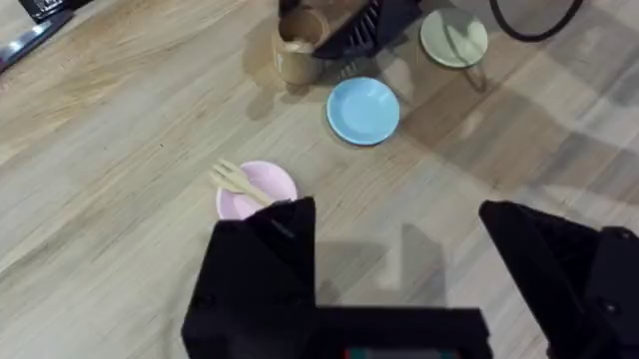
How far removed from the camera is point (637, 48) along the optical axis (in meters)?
0.45

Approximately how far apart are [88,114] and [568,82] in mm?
542

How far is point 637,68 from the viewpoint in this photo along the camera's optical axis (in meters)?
0.44

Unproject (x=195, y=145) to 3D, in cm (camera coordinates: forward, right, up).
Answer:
(37.9, -12.7, 4.0)

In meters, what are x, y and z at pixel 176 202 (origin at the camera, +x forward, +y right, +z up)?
(0.362, -0.140, -0.020)

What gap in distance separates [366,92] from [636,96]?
1.074 feet

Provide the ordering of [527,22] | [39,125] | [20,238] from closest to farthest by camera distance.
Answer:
1. [20,238]
2. [39,125]
3. [527,22]

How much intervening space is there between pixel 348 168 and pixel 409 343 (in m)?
0.28

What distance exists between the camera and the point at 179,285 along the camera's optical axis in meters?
0.34

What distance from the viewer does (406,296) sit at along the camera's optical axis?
356mm

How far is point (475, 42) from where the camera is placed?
16.88 inches

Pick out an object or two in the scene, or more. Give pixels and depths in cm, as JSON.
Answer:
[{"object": "wooden fork", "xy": [238, 179], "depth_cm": 35.4}, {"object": "pink plate", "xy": [274, 180], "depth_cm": 36.8}]

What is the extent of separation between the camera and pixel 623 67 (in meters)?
0.44

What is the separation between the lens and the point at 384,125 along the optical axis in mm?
394

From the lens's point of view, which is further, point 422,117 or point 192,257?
point 422,117

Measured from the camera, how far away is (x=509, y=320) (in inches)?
14.04

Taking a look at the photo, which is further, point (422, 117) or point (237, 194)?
point (422, 117)

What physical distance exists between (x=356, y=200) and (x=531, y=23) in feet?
1.05
